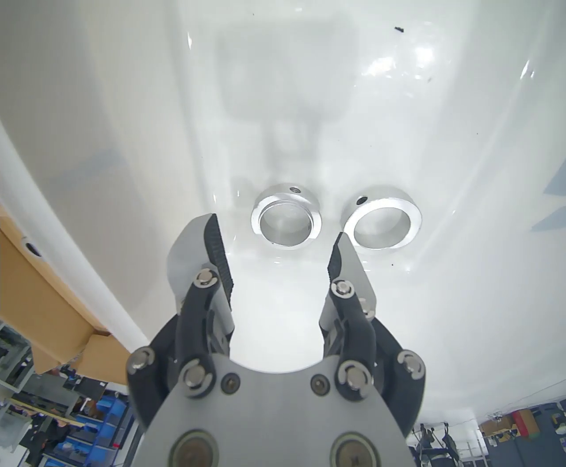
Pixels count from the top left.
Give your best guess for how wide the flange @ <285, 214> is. 4.6 centimetres
